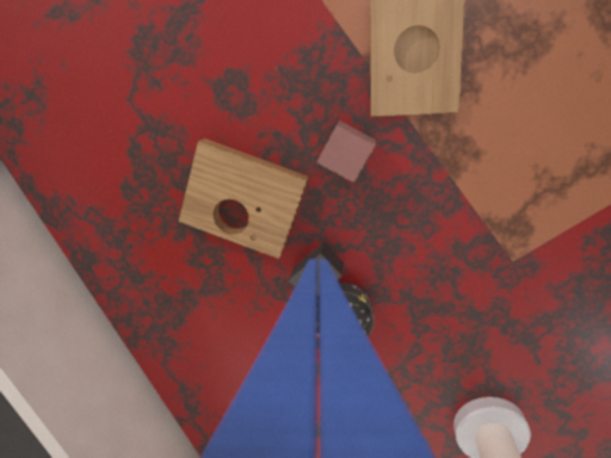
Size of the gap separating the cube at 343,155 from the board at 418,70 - 20 mm
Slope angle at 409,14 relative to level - 0°
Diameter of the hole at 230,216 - 43 mm
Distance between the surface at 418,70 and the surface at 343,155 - 116 mm
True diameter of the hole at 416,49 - 44 mm
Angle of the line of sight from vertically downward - 21°
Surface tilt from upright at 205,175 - 90°
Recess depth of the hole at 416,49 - 9 mm
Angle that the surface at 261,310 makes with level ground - 0°
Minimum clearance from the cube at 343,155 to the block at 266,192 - 28 mm
